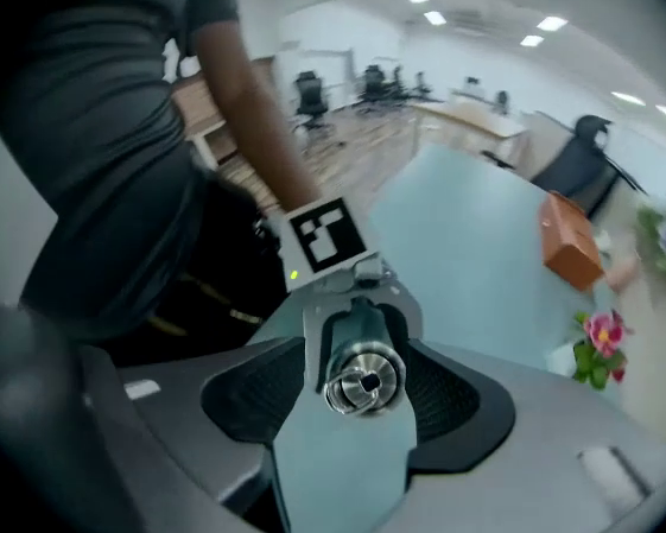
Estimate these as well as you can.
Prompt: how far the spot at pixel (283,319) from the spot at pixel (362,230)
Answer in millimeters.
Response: 196

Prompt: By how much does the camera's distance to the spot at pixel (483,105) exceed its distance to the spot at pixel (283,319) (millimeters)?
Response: 1896

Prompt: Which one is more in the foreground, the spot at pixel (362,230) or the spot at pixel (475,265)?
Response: spot at pixel (362,230)

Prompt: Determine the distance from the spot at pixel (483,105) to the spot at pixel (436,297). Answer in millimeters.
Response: 5098

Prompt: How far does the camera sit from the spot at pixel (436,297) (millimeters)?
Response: 262

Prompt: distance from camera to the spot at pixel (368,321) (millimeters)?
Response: 247

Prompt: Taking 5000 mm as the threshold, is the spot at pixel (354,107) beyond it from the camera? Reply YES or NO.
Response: NO

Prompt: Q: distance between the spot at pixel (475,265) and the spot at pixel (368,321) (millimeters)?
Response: 235

